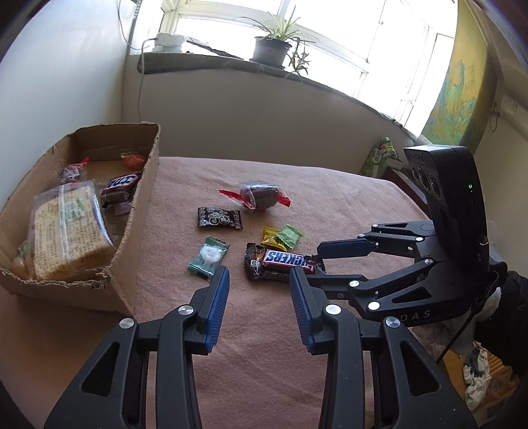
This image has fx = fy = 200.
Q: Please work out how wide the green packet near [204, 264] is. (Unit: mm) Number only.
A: 22
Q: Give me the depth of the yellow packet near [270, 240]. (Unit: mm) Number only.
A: 208
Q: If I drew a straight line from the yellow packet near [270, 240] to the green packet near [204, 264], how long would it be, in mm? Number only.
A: 72
